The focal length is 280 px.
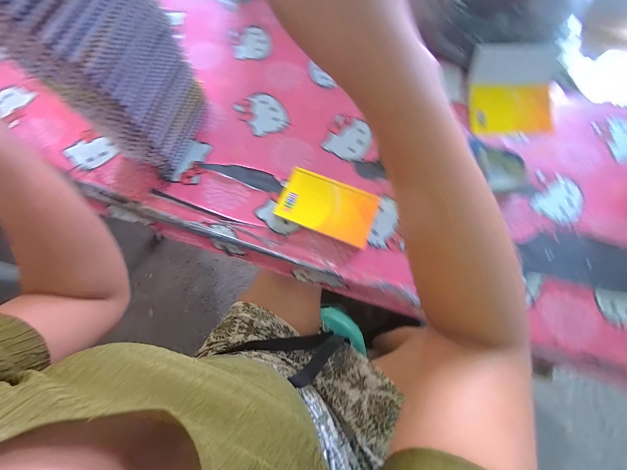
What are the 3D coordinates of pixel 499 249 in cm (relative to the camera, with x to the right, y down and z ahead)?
(11.9, 0.9, 17.6)

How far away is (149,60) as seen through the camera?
0.31 m

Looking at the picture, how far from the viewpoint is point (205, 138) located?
17.26 inches

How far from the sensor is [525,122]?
0.45m

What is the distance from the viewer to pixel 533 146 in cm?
43.3

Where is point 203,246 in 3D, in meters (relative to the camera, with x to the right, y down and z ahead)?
(-0.180, 0.019, 0.454)

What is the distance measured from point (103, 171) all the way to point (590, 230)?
0.71 metres

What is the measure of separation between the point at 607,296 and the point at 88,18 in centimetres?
65.6

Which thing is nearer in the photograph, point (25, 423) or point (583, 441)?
point (25, 423)

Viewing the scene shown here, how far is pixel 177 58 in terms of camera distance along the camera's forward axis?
35.7cm

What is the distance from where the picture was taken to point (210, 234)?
1.289 feet

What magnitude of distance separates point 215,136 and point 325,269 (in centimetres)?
27.4

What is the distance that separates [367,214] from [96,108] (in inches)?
12.64

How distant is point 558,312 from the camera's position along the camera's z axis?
360 millimetres

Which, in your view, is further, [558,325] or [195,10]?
[195,10]

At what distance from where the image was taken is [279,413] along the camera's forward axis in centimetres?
20.8

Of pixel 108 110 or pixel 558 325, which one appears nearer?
pixel 108 110

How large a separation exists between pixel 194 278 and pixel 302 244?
1.01 m

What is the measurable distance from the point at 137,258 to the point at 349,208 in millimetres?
1157

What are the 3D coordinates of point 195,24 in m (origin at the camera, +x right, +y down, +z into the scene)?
(-0.220, -0.392, 0.516)

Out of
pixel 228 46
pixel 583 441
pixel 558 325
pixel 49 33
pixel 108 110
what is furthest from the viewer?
pixel 583 441

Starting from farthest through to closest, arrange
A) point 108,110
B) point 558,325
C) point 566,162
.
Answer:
point 566,162, point 558,325, point 108,110

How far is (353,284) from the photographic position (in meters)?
0.37
